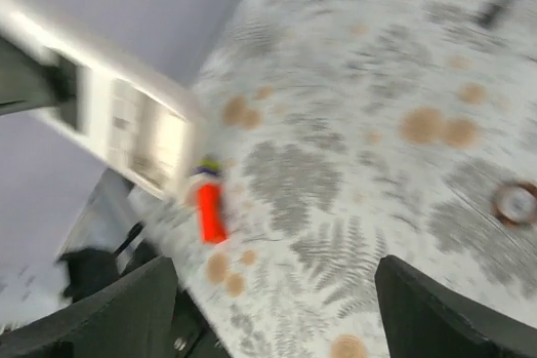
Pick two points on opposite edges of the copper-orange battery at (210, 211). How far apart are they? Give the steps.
Physical size ≈ 8.0 cm
Opposite edges: (206, 184), (215, 242)
Size in pixels = √((215 − 206)² + (242 − 184)²) = 59 px
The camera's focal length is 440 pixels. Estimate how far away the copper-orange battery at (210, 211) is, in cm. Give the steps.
Depth = focal length × physical size ÷ size in pixels = 440 × 8.0 ÷ 59 = 59.7 cm
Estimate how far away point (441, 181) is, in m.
0.414
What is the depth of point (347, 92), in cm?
50.5
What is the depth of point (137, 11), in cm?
68.7
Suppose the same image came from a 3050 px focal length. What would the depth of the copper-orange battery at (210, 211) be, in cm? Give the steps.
Depth = focal length × physical size ÷ size in pixels = 3050 × 8.0 ÷ 59 = 413.6 cm
